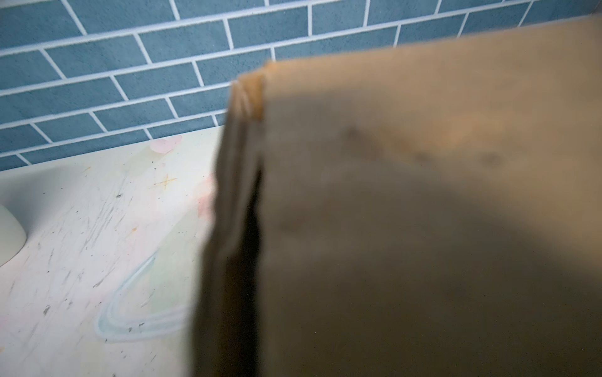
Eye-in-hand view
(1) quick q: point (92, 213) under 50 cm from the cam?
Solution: Yes
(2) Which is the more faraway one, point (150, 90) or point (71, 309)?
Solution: Point (150, 90)
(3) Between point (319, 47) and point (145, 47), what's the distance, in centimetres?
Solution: 26.6 cm
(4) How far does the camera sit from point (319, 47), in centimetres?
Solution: 35.6 cm
